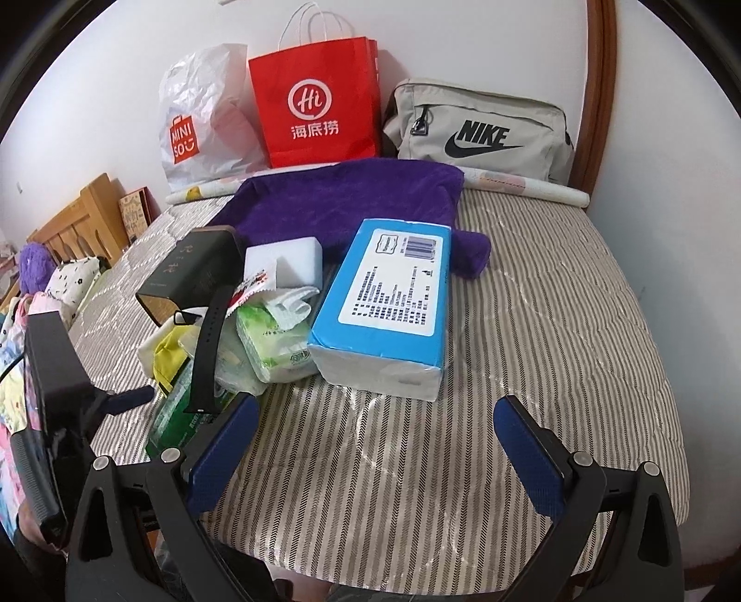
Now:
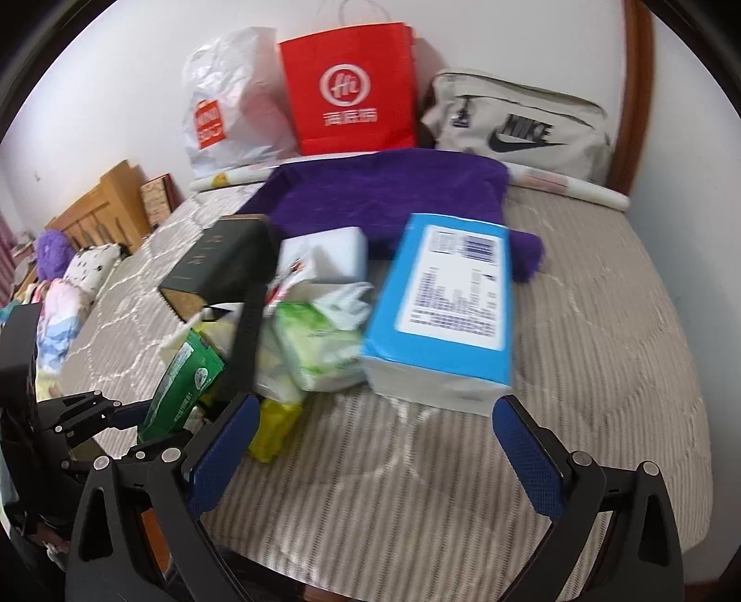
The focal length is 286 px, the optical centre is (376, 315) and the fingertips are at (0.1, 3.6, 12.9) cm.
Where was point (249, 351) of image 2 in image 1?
[212, 350]
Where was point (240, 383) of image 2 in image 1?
[205, 379]
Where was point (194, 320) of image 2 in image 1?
[168, 323]
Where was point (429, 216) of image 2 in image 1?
[378, 221]
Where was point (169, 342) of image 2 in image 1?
[146, 345]
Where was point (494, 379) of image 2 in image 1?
[427, 362]
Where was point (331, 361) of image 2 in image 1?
[284, 354]
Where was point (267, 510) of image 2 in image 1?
[233, 493]
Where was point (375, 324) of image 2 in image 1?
[319, 318]
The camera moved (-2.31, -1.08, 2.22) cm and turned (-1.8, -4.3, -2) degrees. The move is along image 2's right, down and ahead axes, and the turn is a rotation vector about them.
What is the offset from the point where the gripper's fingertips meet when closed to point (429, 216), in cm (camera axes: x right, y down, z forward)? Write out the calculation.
Match in image 1: (378, 221)
Lens distortion: too large to triangulate
Depth: about 24.3 cm
Right of the camera: about 4.8 cm
Down from the camera: about -8.9 cm
From the fingertips = (right, down, depth) - fingertips = (4.8, -8.9, 24.3) - (0.1, 3.6, 12.9) = (4.7, -12.5, 11.4) cm
Between the fingers? no
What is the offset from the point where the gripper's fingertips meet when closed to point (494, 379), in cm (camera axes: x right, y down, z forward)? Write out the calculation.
Match in image 1: (427, 362)
Lens distortion: too large to triangulate
Depth: about 14.5 cm
Right of the camera: about 6.5 cm
Down from the camera: about 3.5 cm
From the fingertips = (right, down, depth) - fingertips = (6.5, 3.5, 14.5) - (0.1, 3.6, 12.9) = (6.4, -0.1, 1.6) cm
Between the fingers? no
